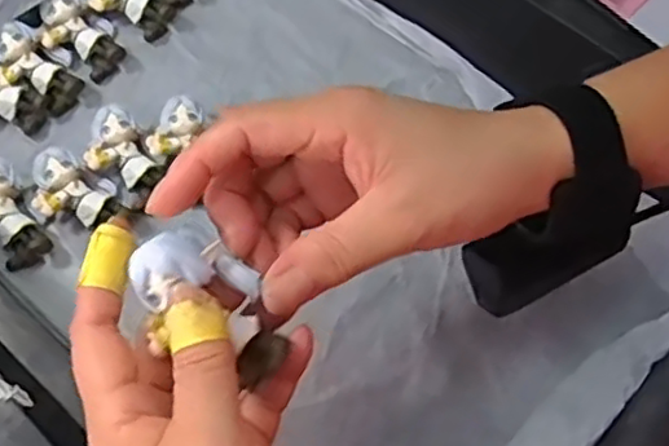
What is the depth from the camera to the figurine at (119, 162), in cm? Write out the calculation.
Opposite edges: (92, 122), (155, 185)
True size parallel to the image plane ≈ 5.0 cm
Size in pixels = sqrt((155 - 92)^2 + (185 - 122)^2) = 89 px
Focal length ≈ 770 px
Depth = focal length * true size / size in pixels = 770 * 5.0 / 89 = 43.3 cm
